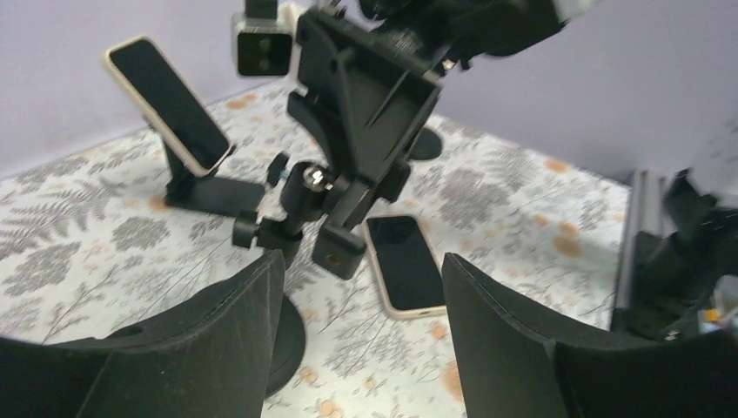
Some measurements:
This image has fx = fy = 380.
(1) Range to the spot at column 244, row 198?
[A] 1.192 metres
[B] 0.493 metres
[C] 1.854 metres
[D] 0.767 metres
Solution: B
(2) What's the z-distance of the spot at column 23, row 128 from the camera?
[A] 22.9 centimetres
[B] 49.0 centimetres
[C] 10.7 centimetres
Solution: B
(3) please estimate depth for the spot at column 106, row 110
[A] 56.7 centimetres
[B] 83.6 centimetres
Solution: A
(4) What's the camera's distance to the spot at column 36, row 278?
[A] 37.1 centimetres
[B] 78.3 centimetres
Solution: A
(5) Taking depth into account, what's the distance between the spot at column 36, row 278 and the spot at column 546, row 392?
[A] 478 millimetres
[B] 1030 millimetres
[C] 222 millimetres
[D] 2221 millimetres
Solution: A
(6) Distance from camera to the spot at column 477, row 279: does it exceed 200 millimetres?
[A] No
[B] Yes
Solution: A
